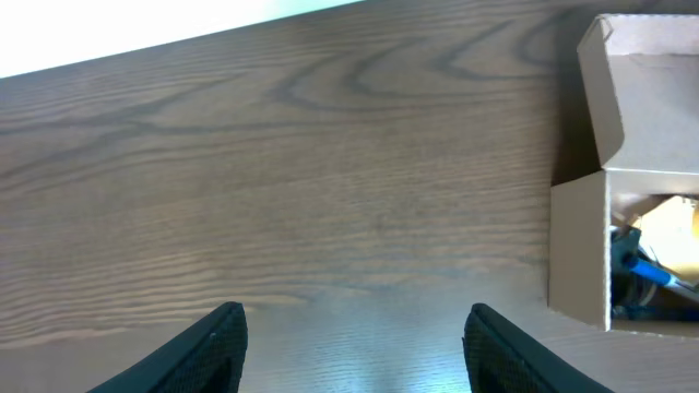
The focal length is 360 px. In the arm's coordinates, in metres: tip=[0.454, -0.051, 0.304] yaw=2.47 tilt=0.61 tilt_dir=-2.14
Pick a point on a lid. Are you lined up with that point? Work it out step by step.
Lid: at (639, 48)
Spot straight below the gripper: (370, 267)
Gap right in the image ≈ 0.265 m
Gap up in the image ≈ 0.217 m
Image right, in the arm's axes = (cos(yaw), sin(yaw)) = (cos(2.47), sin(2.47)) = (-0.783, 0.622)
Image up, in the arm's axes = (-sin(yaw), cos(yaw)) = (-0.622, -0.783)
Move = gap right × image right + gap up × image up = 0.265 × (-0.783, 0.622) + 0.217 × (-0.622, -0.783) = (-0.342, -0.005) m
Goal = tip + move = (0.454, -0.051) + (-0.342, -0.005) = (0.112, -0.056) m
Distance to move = √((-0.342)² + (-0.005)²) = 0.342 m
Lined up (within 0.02 m)? 0.342 ≥ 0.02, so no
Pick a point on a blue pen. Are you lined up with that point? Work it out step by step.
Blue pen: at (639, 266)
Spot straight below the gripper: (370, 267)
Gap right in the image ≈ 0.267 m
Gap up in the image ≈ 0.005 m
Image right, in the arm's axes = (cos(yaw), sin(yaw)) = (cos(2.47), sin(2.47)) = (-0.783, 0.622)
Image up, in the arm's axes = (-sin(yaw), cos(yaw)) = (-0.622, -0.783)
Move = gap right × image right + gap up × image up = 0.267 × (-0.783, 0.622) + 0.005 × (-0.622, -0.783) = (-0.212, 0.162) m
Goal = tip + move = (0.454, -0.051) + (-0.212, 0.162) = (0.242, 0.111) m
Distance to move = √((-0.212)² + 0.162²) = 0.267 m
Lined up (within 0.02 m)? 0.267 ≥ 0.02, so no
